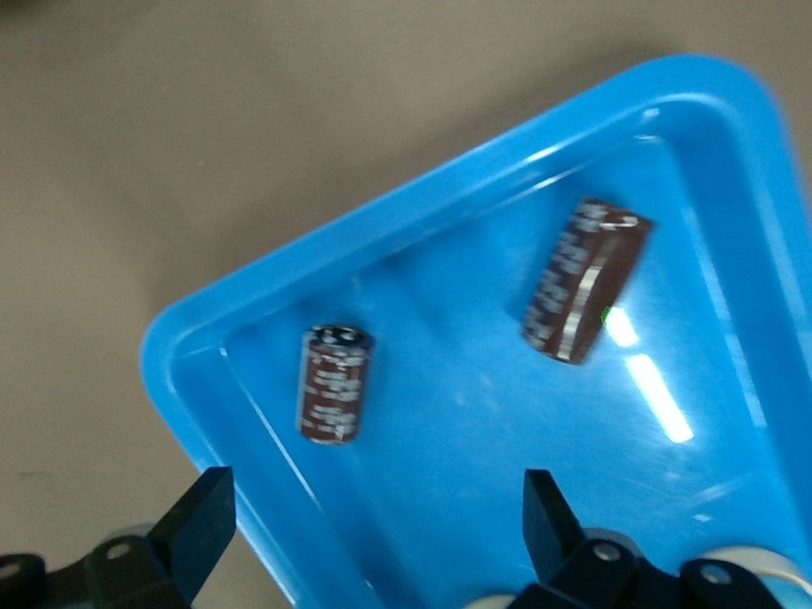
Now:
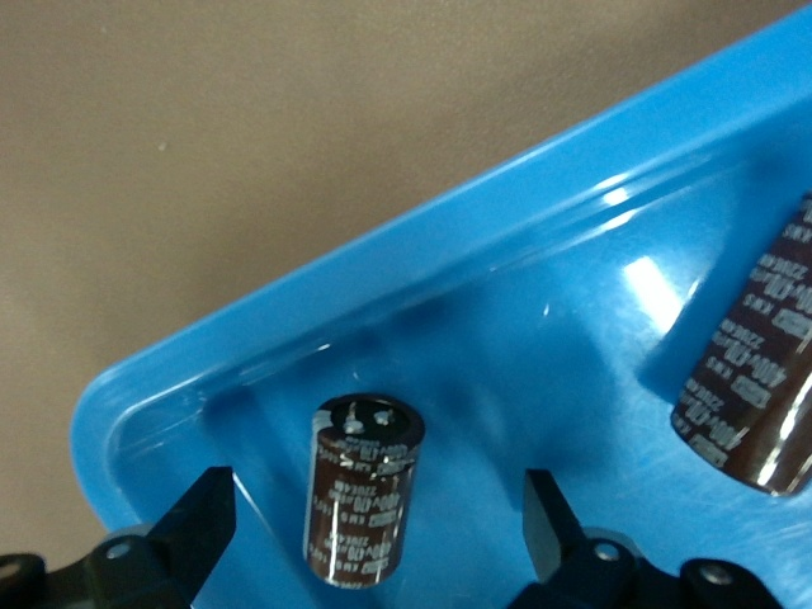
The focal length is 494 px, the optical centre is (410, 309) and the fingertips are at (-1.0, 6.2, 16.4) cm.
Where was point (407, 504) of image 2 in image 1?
[365, 390]
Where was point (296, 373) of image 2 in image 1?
[290, 312]
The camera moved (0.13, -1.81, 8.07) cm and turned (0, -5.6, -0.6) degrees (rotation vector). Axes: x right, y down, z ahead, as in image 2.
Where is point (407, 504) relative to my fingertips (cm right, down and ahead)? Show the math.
Same point in image 1: (365, 390)
Lens distortion: small
Corrected for the turn = (365, 390) rotated by (0, 5.6, 0.6) degrees = (413, 389)
Parallax in y = 389 - 504 = -115 px
Pixels from centre = 389 - 309 = 80 px
Depth = (focal length * move down - pixels from centre * move ahead) / parallax = (494 * (-1.81) - 80 * 8.07) / (-115) = (-894.14 - 645.6) / (-115) = -1539.74 / (-115) = 13.4 cm
Right of the camera = (x - centre x) * depth / focal length = (407 - 410) * 13.4 / 494 = -0.1 cm
Down from the camera = (y - centre y) * depth / focal length = (504 - 309) * 13.4 / 494 = 5.3 cm
Offset = (right, down, depth) - fingertips = (-0.1, 5.3, 13.4) - (-1.0, 6.2, 16.4) = (0.9, -0.9, -3.0) cm
Would closing now pinch that exact spot? maybe
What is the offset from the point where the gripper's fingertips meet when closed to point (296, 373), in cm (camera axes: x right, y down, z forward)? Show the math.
Same point in image 1: (290, 312)
Lens distortion: small
Corrected for the turn = (290, 312) rotated by (0, 5.6, 0.6) degrees = (340, 311)
Parallax in y = 311 - 373 = -62 px
Pixels from centre = 311 - 309 = 2 px
Depth = (focal length * move down - pixels from centre * move ahead) / parallax = (494 * (-1.81) - 2 * 8.07) / (-62) = (-894.14 - 16.14) / (-62) = -910.28 / (-62) = 14.7 cm
Right of the camera = (x - centre x) * depth / focal length = (296 - 410) * 14.7 / 494 = -3.4 cm
Down from the camera = (y - centre y) * depth / focal length = (373 - 309) * 14.7 / 494 = 1.9 cm
Offset = (right, down, depth) - fingertips = (-3.4, 1.9, 14.7) - (-1.0, 6.2, 16.4) = (-2.4, -4.3, -1.7) cm
Would closing now pinch that exact spot? no
